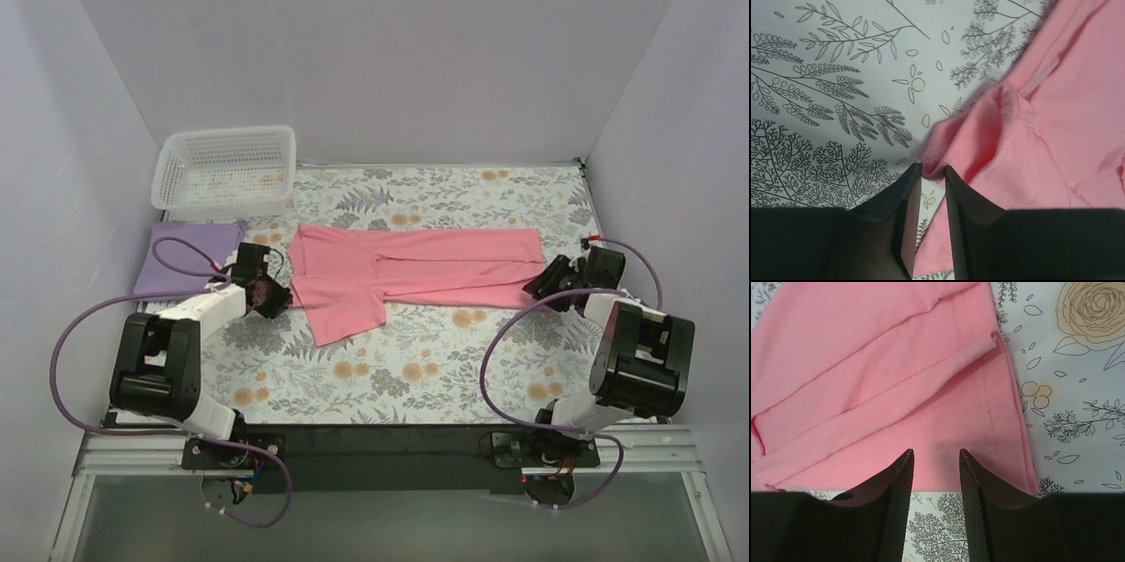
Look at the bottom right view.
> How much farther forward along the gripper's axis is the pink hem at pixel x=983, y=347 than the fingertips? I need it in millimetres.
roughly 31 mm
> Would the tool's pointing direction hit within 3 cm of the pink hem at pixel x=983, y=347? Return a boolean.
false
